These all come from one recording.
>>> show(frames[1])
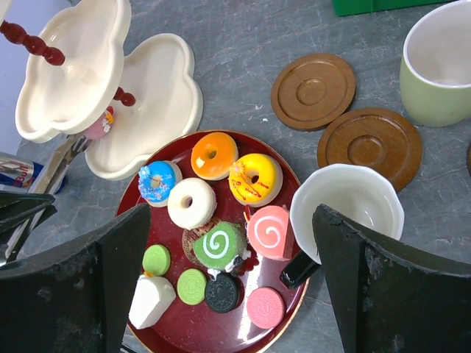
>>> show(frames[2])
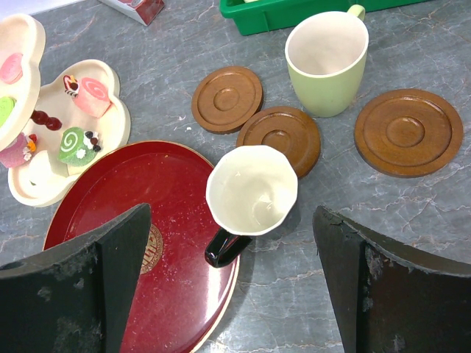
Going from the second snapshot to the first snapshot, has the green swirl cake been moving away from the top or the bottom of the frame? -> the top
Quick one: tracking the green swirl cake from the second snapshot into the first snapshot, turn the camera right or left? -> right
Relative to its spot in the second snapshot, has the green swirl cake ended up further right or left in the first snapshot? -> right
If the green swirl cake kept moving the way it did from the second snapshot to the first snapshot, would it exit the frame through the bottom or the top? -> the bottom
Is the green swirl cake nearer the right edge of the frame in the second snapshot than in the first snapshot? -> no
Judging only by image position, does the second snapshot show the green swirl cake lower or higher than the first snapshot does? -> higher
